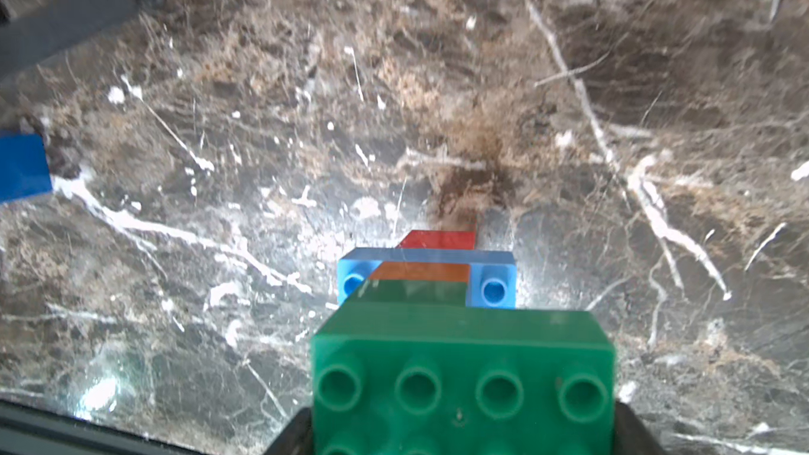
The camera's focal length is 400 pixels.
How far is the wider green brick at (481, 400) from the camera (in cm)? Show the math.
Real size ≈ 6.1 cm
Opposite edges: (314, 393), (612, 407)
Apparent size = √((612 − 314)² + (407 − 393)²) = 298 px
Distance from the camera = focal length × real size / apparent size = 400 × 6.1 / 298 = 8.2 cm
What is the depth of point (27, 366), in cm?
27.2
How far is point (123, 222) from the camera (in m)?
0.235
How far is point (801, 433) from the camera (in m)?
0.226
